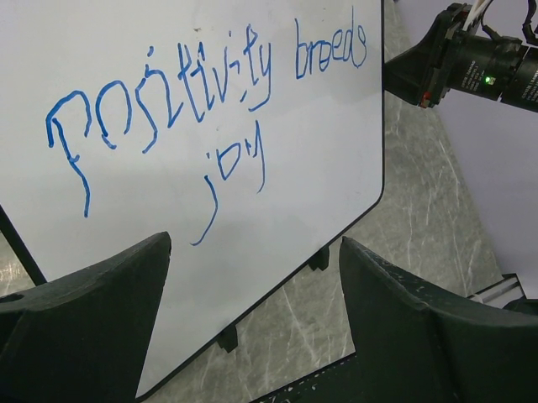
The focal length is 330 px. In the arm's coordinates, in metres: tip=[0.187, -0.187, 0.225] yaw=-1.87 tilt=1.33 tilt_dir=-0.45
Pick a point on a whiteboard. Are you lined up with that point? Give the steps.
Whiteboard: at (328, 168)
Going straight down, the gripper lands at: (147, 294)
Offset right in the picture ≈ 0.160 m
Offset up in the picture ≈ 0.144 m
Picture right, in the arm's axes = (cos(yaw), sin(yaw)) = (cos(-1.87), sin(-1.87)) = (-0.295, -0.956)
Picture up, in the arm's axes = (-sin(yaw), cos(yaw)) = (0.956, -0.295)
Move = offset right × picture right + offset up × picture up = 0.160 × (-0.295, -0.956) + 0.144 × (0.956, -0.295) = (0.090, -0.195) m
Target = tip + move = (0.187, -0.187) + (0.090, -0.195) = (0.277, -0.382) m
Distance to move = √(0.090² + (-0.195)²) = 0.215 m
Lined up (within 0.02 m)? 0.215 ≥ 0.02, so no
